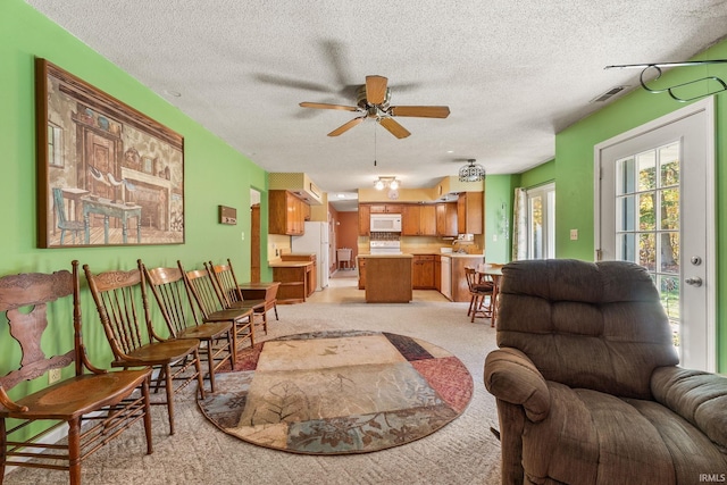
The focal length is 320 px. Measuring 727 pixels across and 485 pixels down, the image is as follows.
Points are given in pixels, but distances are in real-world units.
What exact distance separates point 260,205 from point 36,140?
13.9ft

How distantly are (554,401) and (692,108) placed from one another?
90.8 inches

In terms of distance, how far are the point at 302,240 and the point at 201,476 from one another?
230 inches

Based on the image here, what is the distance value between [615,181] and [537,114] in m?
0.97

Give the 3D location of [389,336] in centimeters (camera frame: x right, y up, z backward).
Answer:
(30, -112, -377)

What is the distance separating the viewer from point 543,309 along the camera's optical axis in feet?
5.63

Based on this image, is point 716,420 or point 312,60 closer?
point 716,420

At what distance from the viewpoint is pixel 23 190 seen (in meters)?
1.67

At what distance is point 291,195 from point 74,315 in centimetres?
470

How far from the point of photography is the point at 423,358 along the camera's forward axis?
3092mm

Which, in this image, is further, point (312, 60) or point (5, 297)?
point (312, 60)

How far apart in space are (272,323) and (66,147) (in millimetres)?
3106

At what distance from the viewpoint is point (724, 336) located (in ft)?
6.61

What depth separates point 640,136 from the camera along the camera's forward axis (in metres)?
2.64

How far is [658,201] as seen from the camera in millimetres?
2480

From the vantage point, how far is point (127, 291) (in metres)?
2.38

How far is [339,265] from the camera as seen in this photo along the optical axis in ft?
39.7

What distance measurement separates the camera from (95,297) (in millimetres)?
1909

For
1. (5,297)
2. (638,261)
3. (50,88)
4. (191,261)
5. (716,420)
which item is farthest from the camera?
(191,261)

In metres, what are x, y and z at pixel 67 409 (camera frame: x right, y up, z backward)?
(-1.26, -0.71, -1.34)

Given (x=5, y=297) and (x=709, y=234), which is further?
(x=709, y=234)

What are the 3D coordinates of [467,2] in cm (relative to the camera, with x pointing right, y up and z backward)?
(55, 127, -168)

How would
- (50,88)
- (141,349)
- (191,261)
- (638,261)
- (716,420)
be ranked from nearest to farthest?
(716,420) → (50,88) → (141,349) → (638,261) → (191,261)
